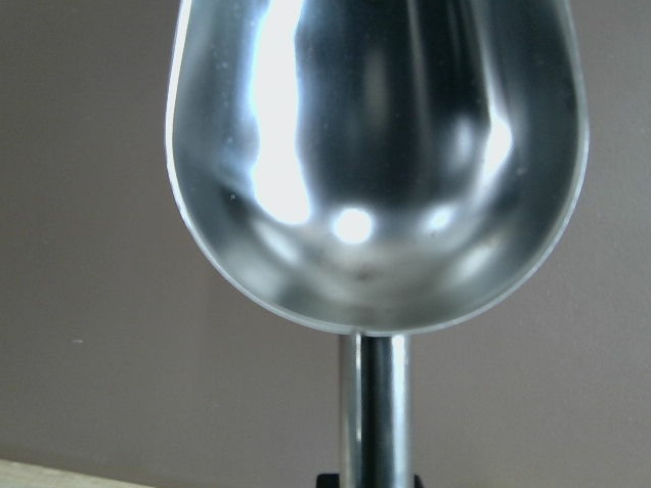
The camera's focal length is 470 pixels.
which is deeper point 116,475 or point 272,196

point 116,475

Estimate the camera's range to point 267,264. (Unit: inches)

5.1 inches

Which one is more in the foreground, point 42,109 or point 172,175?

point 172,175

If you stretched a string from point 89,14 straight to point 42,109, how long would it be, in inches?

2.3 inches

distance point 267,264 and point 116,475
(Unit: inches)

9.8 inches

